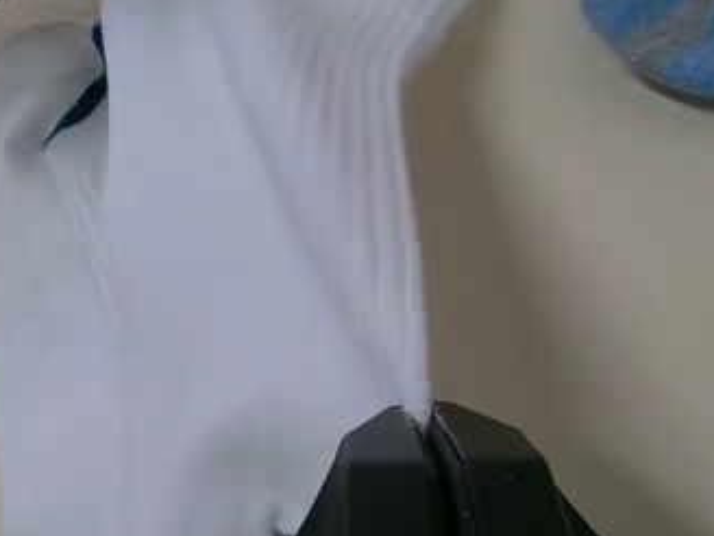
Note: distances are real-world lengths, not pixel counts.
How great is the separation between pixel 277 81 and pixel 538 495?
0.112 m

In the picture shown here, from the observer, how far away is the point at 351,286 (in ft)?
0.401

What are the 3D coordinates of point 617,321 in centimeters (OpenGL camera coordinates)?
(4.6, -1.0, -15.2)

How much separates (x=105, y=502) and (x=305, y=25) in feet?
0.332

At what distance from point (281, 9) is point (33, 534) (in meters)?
0.118

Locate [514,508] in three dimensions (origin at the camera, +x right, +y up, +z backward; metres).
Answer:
(0.013, -0.020, -0.069)

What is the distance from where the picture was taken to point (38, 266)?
8.09 inches

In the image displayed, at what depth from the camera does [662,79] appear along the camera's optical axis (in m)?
0.163

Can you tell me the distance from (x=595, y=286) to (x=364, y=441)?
0.297 ft

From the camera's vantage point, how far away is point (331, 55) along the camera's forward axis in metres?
0.166

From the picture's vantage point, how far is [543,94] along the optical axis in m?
0.188

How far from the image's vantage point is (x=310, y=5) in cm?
18.0

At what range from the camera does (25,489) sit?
0.173m

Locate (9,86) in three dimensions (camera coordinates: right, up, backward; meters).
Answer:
(-0.102, 0.053, -0.253)

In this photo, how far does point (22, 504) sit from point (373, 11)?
0.123 metres

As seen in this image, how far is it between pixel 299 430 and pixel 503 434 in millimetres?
41

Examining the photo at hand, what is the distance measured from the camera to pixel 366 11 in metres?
0.176

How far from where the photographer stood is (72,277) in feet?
0.651
